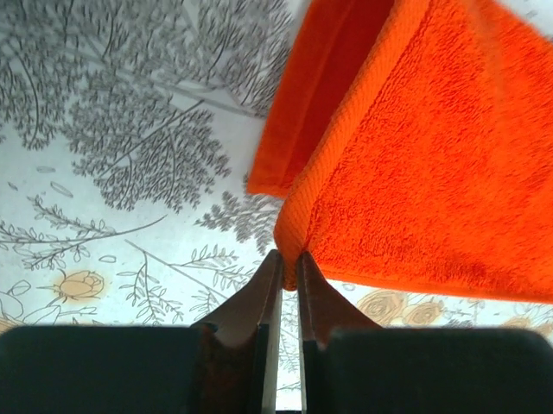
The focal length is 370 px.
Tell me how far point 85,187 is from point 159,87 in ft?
0.171

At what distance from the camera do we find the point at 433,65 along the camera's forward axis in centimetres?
15.8

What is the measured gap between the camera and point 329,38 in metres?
0.144

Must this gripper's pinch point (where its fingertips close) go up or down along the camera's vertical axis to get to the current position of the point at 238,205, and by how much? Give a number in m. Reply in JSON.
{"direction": "up", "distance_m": 0.022}

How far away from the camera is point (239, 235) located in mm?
185

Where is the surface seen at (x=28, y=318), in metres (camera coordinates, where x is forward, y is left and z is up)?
(0.183, 0.119, -0.054)

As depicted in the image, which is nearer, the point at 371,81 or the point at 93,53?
the point at 93,53

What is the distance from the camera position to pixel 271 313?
0.086m

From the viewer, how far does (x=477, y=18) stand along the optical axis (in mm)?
150

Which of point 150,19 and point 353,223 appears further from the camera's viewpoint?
point 353,223

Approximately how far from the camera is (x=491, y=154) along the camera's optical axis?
7.50 inches

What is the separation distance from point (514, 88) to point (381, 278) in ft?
0.396

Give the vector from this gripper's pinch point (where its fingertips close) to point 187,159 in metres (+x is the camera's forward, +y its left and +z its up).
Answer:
(0.009, 0.043, 0.041)

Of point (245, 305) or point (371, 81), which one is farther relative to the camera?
point (371, 81)

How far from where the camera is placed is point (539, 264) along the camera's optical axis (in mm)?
253

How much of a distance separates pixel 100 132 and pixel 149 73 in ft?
0.098

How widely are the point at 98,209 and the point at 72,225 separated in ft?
0.045

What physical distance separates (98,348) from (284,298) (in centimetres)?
18.8

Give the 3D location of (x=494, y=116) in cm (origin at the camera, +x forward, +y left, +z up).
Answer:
(17.8, -10.9, 4.5)

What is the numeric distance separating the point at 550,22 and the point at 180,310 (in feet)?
0.747

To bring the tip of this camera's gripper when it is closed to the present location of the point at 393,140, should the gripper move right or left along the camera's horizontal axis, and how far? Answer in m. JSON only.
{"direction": "right", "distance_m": 0.049}

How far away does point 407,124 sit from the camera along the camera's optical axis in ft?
0.556

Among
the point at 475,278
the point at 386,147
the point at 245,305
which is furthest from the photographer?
the point at 475,278

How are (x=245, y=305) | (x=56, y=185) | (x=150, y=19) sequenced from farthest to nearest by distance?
(x=56, y=185) → (x=150, y=19) → (x=245, y=305)

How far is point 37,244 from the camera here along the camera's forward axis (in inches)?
6.44

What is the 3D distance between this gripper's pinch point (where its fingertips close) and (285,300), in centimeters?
7.7

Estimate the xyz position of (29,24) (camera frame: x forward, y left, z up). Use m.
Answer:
(0.122, 0.078, 0.058)
